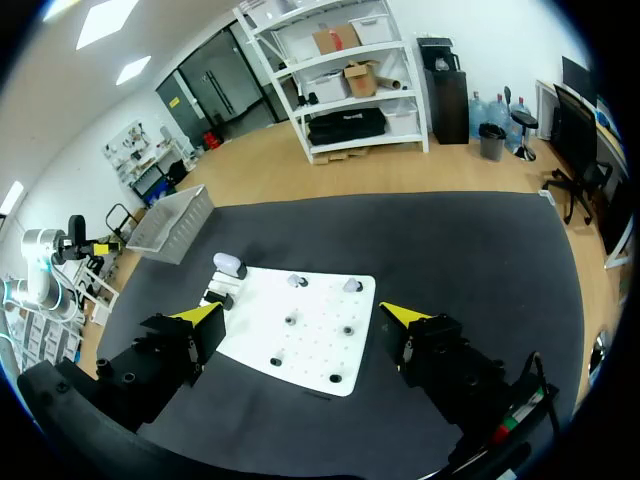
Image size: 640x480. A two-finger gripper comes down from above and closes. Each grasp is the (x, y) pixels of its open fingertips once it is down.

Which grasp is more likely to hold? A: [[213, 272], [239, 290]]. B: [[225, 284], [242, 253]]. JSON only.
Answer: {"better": "B", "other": "slips"}

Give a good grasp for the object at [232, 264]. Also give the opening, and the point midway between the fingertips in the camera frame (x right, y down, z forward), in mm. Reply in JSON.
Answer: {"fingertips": [[223, 284], [241, 253]], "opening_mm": 66, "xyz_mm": [-133, 63, 355]}

